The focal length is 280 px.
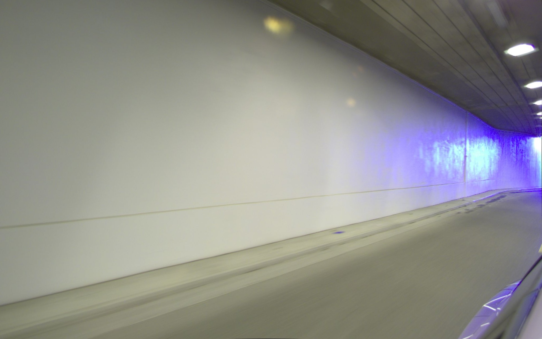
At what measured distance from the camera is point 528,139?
22.6 meters

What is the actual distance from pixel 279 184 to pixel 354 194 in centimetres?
258

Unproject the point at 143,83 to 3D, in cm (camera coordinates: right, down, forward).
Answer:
(-165, -105, 372)

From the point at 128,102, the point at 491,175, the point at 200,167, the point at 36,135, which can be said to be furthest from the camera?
the point at 491,175

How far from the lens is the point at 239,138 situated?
4733 mm

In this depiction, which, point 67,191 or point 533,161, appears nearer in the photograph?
point 67,191

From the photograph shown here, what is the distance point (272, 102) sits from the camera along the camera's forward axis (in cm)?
521

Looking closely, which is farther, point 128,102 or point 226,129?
point 226,129

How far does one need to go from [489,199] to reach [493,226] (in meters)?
8.16

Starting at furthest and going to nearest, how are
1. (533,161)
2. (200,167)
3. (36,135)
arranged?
(533,161)
(200,167)
(36,135)

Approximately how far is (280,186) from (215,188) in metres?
1.44

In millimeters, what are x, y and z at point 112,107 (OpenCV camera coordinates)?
(-1919, -696, 3475)

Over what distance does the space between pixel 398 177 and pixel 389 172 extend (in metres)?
0.62

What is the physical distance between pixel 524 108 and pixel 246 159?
16718 millimetres

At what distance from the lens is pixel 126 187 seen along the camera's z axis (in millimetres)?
3585

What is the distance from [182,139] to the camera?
4067mm

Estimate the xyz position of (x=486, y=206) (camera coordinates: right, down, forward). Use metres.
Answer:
(8.73, 1.53, 11.16)

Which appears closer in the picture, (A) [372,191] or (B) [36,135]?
(B) [36,135]

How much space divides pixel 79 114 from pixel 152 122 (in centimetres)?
83

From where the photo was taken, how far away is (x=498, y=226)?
7263 mm

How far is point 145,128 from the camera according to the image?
372 cm

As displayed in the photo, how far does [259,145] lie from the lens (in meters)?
5.04

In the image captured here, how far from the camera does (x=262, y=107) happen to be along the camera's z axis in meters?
5.06
